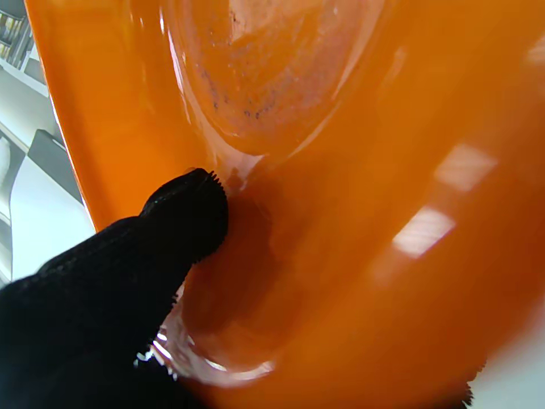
farther from camera (the spot at pixel (91, 328) vs the spot at pixel (92, 86)): The spot at pixel (92, 86)
the spot at pixel (123, 197) distance to camera: 5 inches
camera range to the spot at pixel (28, 232): 19 inches
depth to the spot at pixel (28, 51): 21 inches
